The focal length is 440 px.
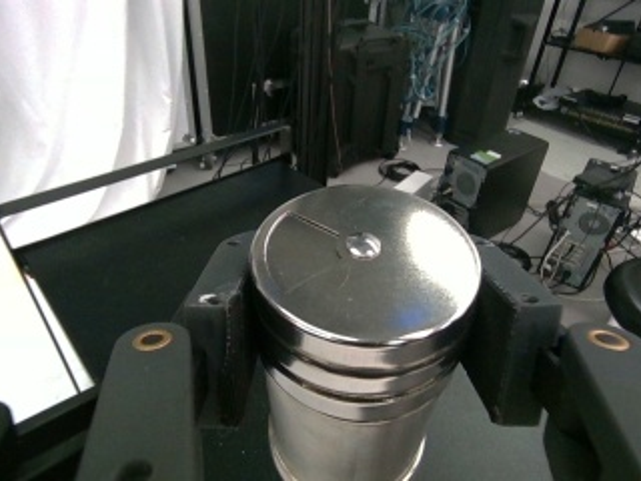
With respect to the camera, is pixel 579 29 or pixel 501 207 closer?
pixel 501 207

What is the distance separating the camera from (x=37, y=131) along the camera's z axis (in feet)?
4.805

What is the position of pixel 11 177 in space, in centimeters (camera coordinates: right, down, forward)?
(-107.4, -21.9, 147.4)

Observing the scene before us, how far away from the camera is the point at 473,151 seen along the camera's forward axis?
5.000 ft

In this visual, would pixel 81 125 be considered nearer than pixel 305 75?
No

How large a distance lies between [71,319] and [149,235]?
0.251ft

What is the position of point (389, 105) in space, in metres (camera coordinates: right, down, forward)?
(0.319, -0.625, 2.011)

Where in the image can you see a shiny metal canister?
(359,331)

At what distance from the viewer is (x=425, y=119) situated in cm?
240.4

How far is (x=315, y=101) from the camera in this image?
55.43 inches

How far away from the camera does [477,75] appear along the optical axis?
211.8cm

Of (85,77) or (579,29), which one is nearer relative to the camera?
(85,77)

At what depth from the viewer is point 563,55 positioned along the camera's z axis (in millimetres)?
2746

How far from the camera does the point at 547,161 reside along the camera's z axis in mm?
2287

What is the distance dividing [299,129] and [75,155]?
825mm

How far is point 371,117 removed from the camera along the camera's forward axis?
197.7 cm

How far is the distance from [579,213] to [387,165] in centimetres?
94.4

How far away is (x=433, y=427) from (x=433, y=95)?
7.439 ft
